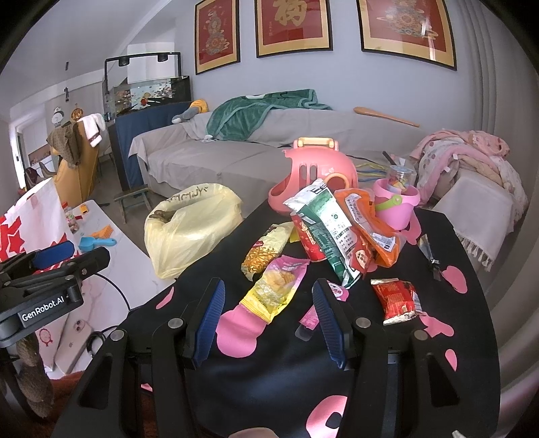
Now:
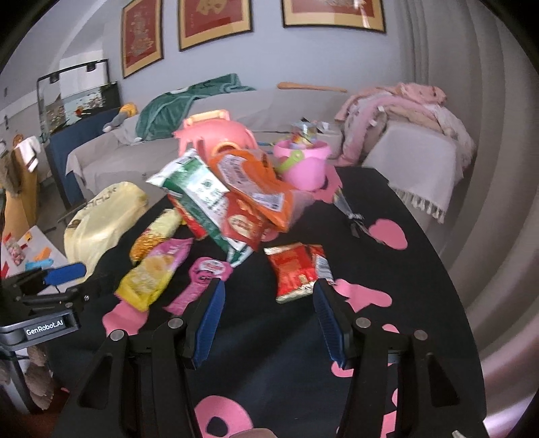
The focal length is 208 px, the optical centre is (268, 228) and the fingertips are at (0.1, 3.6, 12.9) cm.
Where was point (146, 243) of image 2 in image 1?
[261, 256]
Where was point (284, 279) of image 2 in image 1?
[391, 307]
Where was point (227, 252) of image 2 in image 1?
[343, 278]
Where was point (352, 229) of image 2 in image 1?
[433, 273]
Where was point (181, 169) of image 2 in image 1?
[316, 199]
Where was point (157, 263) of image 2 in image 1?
[275, 278]
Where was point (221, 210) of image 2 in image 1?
[343, 242]
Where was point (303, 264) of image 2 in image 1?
[405, 298]
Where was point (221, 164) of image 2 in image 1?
[348, 200]
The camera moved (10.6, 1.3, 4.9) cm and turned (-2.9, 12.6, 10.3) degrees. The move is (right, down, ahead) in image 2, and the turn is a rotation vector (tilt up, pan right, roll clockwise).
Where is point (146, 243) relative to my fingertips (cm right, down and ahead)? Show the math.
In image 1: (261, 256)
Lens distortion: too large to triangulate
Depth by eye ≈ 26.8 cm
Right of the camera ≈ -18.0 cm
Down from the camera ≈ 2.2 cm
From the fingertips = (right, down, depth) − fingertips = (-18.0, 2.2, 26.8) − (0.1, 3.6, 12.9) = (-18.1, -1.4, 13.9) cm
Between the fingers? no
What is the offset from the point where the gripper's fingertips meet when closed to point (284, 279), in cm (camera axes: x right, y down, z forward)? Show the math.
In image 1: (391, 307)
Lens distortion: too large to triangulate
Depth by eye ≈ 20.8 cm
Right of the camera = (x − centre x) × depth / focal length = (284 − 268) × 20.8 / 208 = 1.6 cm
Down from the camera = (y − centre y) × depth / focal length = (279 − 228) × 20.8 / 208 = 5.1 cm
From the fingertips = (right, down, depth) − fingertips = (1.6, 5.1, 20.8) − (0.1, 3.6, 12.9) = (1.5, 1.5, 7.9) cm
Between the fingers? no
